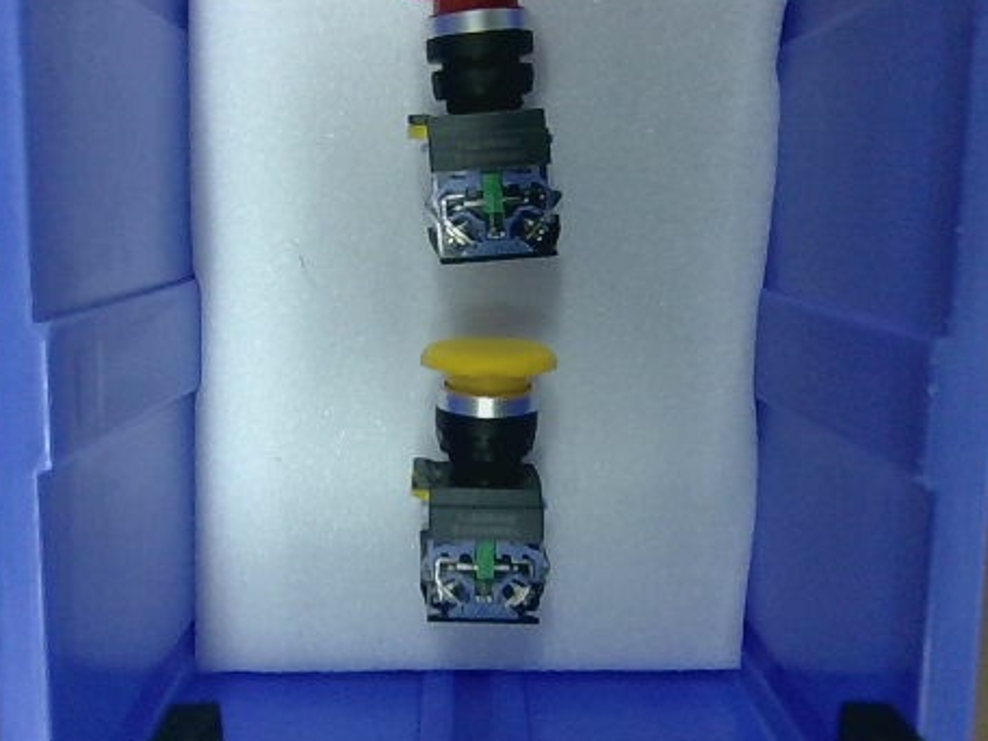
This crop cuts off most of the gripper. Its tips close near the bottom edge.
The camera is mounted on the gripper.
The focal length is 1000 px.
1. What translation, sideways and vertical only, points the jaws at the yellow cap @ (x=486, y=367)?
6 mm to the left, then 43 mm up.
2. Robot, how far forward along the gripper's pointing direction is the yellow cap @ (x=486, y=367) from your fingertips?
About 121 mm.
